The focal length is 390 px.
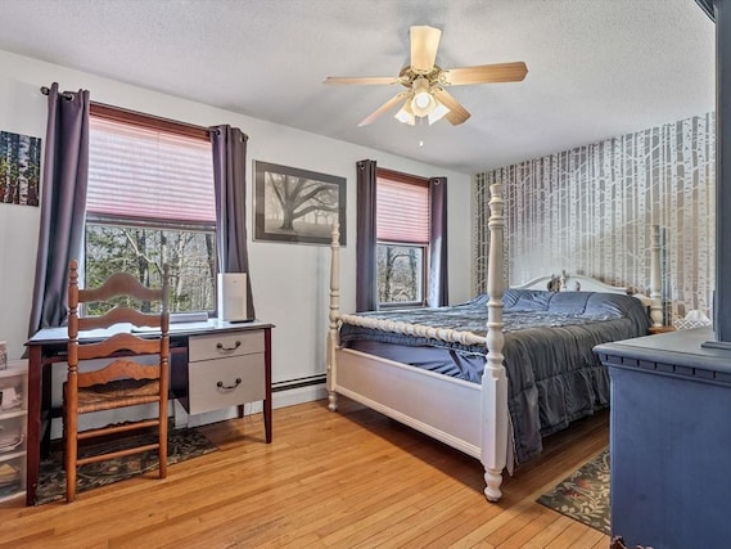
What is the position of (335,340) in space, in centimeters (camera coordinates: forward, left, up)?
(323, 25, -55)

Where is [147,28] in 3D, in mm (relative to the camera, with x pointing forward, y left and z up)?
(2086, 1181, 1327)

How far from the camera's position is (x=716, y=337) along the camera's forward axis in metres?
0.83

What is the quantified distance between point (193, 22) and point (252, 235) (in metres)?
1.57

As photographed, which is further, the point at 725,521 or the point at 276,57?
the point at 276,57

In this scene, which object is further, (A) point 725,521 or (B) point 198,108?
(B) point 198,108

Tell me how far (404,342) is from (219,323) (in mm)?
1282

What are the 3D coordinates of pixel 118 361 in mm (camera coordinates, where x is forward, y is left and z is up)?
(2047, 1309, -464)

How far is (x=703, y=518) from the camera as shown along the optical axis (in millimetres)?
749

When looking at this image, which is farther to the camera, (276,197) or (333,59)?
(276,197)

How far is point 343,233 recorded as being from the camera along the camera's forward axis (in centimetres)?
379

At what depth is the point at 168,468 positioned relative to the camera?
226 centimetres

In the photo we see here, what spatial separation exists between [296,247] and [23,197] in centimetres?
186

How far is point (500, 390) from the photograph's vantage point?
75.7 inches

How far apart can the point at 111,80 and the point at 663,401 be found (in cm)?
339

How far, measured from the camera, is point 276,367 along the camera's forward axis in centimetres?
333

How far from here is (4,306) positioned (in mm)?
2320

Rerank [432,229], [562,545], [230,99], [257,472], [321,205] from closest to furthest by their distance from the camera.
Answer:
1. [562,545]
2. [257,472]
3. [230,99]
4. [321,205]
5. [432,229]

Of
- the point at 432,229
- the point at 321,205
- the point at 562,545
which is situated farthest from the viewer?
the point at 432,229

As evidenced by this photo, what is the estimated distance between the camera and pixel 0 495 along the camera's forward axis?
1932mm

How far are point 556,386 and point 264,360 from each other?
187 centimetres

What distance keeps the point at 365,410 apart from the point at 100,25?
3088 millimetres

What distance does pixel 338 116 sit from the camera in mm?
3180
